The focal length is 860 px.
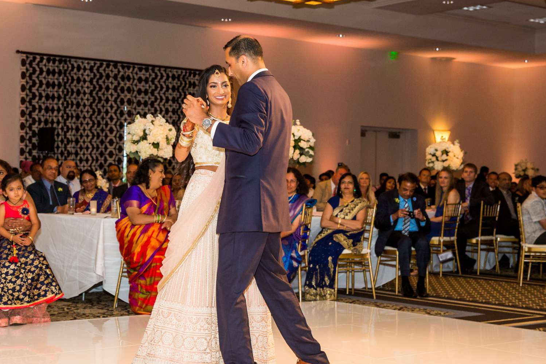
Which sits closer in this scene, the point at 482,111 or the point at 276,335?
the point at 276,335

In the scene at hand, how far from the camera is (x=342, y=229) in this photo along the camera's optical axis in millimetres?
8436

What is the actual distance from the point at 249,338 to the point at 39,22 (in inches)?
383

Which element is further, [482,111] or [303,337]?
[482,111]

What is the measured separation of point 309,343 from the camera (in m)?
4.51

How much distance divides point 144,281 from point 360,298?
251cm

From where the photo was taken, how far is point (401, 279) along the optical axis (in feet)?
30.8

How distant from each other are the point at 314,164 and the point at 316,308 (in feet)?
29.1

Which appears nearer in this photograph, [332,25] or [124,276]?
[124,276]

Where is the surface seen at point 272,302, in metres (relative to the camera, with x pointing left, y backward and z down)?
(0.00, -4.39, 0.61)

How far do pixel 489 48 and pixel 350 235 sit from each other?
32.6 ft

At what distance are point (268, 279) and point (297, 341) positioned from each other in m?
0.38

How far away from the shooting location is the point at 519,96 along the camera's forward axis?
2003cm

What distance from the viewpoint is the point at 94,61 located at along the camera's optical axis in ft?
43.3

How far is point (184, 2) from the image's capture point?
12564 mm

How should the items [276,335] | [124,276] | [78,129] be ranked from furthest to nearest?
[78,129] → [124,276] → [276,335]

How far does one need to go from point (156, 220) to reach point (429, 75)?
12128 millimetres

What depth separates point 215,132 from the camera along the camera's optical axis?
4.00 meters

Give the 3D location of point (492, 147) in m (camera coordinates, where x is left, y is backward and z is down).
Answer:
(-4.93, -19.51, -0.78)

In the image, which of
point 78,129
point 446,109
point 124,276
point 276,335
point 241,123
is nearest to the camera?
point 241,123

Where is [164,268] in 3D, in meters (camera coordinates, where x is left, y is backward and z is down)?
(0.58, -4.58, 0.47)

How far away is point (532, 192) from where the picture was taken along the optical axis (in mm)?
11009

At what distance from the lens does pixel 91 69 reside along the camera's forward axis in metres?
13.2
